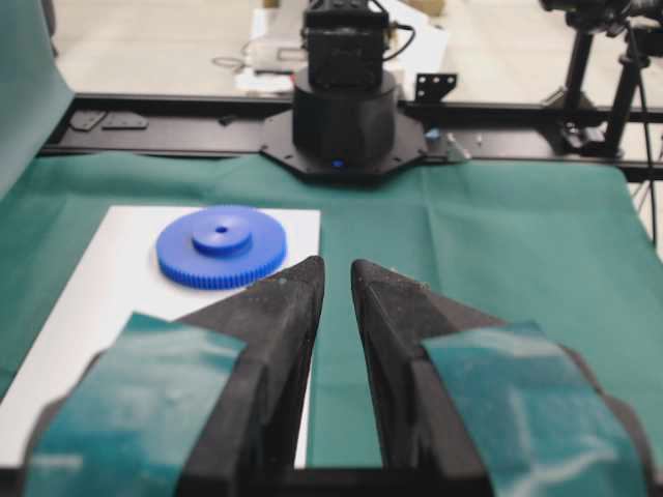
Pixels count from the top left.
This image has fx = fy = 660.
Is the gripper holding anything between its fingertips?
No
The point at <165, 68> is how far from the camera? A rough figure will do.
2.61 m.
Could you estimate how far the point at <168, 138> is from the camera? A rough figure will do.
0.80 m.
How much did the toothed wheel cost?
Can't tell from the photo
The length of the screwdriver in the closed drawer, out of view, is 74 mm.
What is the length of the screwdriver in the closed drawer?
74 mm
I'd like to know how much farther the point at <342, 129> is than the small gear near <222, 244> from where the camera is. A rough figure will do.
0.12 m.
Based on this photo, what's the distance between the point at <440, 249> and the point at <165, 68>? A rough figure will do.
2.24 m.
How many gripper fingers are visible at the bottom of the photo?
Two
